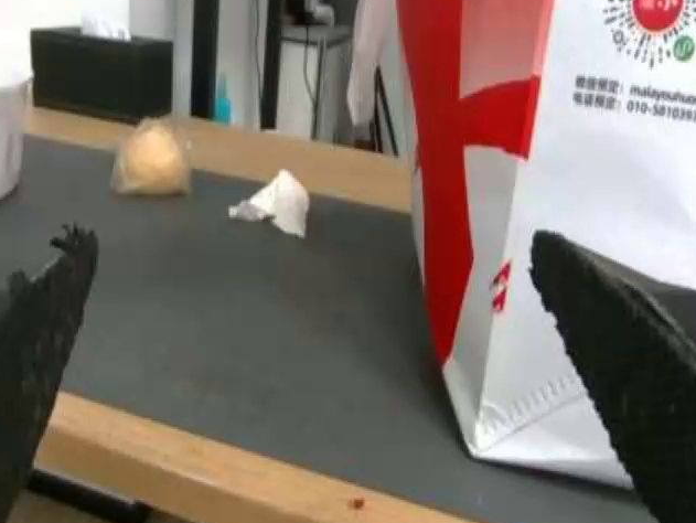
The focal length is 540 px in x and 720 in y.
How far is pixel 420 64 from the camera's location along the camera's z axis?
343mm

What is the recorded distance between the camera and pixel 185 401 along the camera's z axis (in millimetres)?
319

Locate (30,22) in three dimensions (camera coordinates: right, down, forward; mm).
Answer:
(-593, -336, 921)

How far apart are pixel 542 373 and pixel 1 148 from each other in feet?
1.585

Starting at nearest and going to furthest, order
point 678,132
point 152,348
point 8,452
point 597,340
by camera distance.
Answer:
point 8,452, point 597,340, point 678,132, point 152,348

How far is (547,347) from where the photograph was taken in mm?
301

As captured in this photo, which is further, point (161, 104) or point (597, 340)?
point (161, 104)

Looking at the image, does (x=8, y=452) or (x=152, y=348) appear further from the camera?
(x=152, y=348)

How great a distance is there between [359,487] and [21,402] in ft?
0.748

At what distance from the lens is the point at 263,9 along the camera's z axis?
1548 millimetres

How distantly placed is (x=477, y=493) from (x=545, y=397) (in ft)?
0.177

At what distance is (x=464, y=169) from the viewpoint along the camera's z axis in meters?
0.313

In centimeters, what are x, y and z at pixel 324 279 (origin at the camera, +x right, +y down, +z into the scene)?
(-2.2, 1.2, 47.8)

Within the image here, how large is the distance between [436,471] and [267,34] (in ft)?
4.581

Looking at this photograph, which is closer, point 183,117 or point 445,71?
point 445,71

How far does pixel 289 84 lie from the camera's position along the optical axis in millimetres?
1957

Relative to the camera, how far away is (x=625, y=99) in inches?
10.80

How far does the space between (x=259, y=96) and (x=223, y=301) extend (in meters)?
1.314

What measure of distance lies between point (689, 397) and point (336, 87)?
2.422 meters

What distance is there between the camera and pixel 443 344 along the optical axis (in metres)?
0.342

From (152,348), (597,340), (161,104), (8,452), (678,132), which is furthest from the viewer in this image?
(161,104)

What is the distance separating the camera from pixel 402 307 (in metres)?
0.460

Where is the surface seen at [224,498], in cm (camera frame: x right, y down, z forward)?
(-6.5, 9.3, 27.6)
